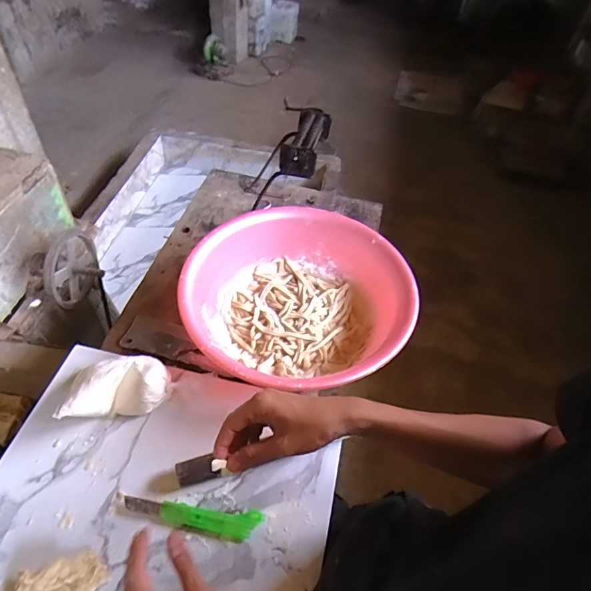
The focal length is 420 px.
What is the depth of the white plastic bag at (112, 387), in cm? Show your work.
Opposite edges: (53, 416), (170, 375)
True size across the view ≈ 19.9 cm
Apparent size = √((170 − 53)² + (416 − 375)²) = 124 px
Distance from the camera = focal length × true size / apparent size = 420 × 19.9 / 124 = 67.4 cm
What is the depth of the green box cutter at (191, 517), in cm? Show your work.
Opposite edges: (120, 503), (262, 522)
True size across the view ≈ 20.0 cm
Apparent size = √((262 − 120)² + (522 − 503)²) = 143 px
Distance from the camera = focal length × true size / apparent size = 420 × 20.0 / 143 = 58.7 cm
